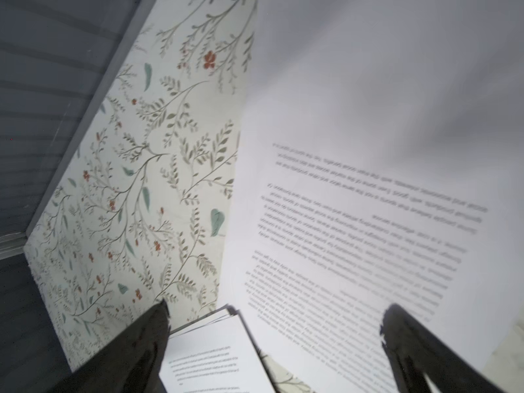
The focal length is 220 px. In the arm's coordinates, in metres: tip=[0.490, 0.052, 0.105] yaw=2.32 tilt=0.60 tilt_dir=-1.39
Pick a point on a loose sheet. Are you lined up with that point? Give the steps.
Loose sheet: pixel (365, 238)
Spot straight below the gripper: (333, 244)
Error right in the image ≈ 0.024 m
Error up in the image ≈ 0.009 m
Image right, in the arm's axes = (cos(yaw), sin(yaw)) = (cos(2.32), sin(2.32)) = (-0.681, 0.732)
Image up, in the arm's axes = (-sin(yaw), cos(yaw)) = (-0.732, -0.681)
Move = error right × image right + error up × image up = 0.024 × (-0.681, 0.732) + 0.009 × (-0.732, -0.681) = (-0.023, 0.011) m
Target = tip + move = (0.490, 0.052) + (-0.023, 0.011) = (0.467, 0.063) m
Distance to move = √((-0.023)² + 0.011²) = 0.025 m
Lined up (within 0.02 m)? 0.025 ≥ 0.02, so no
